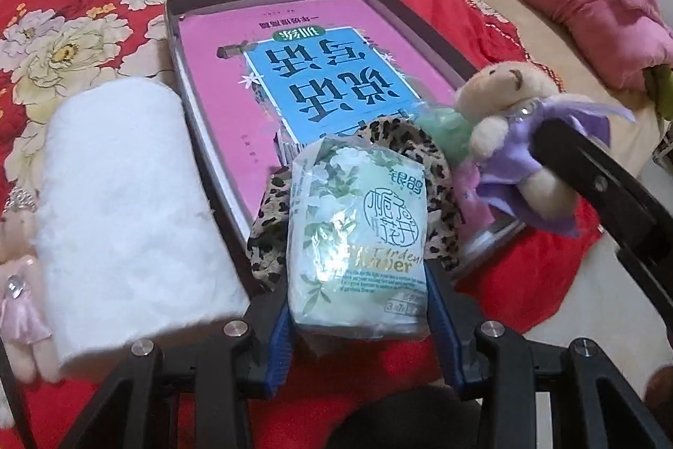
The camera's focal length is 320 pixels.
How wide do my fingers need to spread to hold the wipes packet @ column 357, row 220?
4.8 cm.
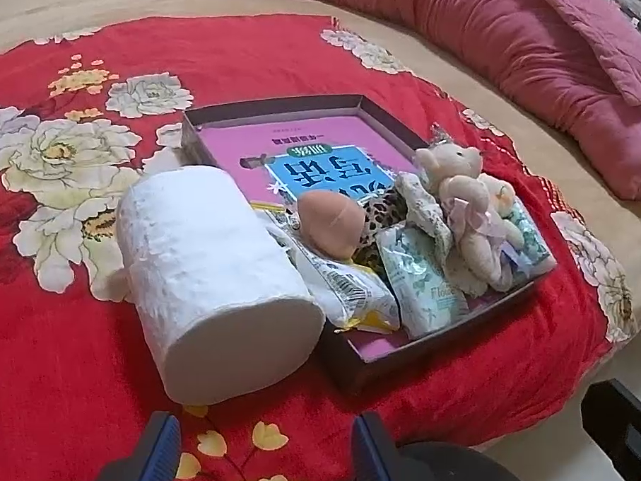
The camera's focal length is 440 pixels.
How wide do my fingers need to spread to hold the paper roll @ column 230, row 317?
8.2 cm.
